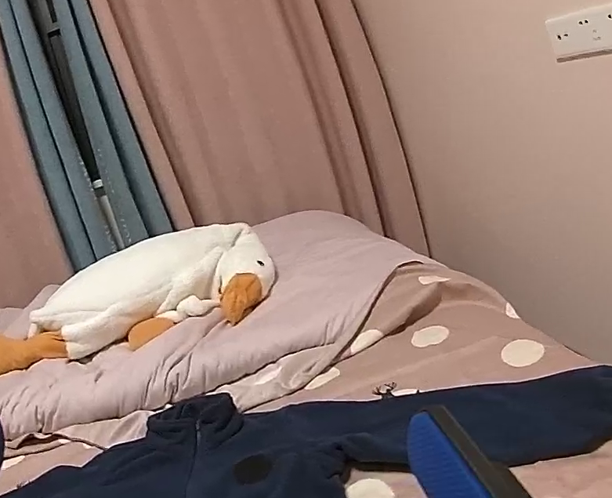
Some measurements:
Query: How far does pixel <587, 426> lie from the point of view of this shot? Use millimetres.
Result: 435 millimetres
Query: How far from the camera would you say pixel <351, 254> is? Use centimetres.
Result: 113.4 centimetres
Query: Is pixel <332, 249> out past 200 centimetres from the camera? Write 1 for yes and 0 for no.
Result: 0
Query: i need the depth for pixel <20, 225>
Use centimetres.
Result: 139.8 centimetres
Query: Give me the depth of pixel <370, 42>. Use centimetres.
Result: 159.2 centimetres
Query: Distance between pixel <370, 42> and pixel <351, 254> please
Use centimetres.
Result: 87.7 centimetres
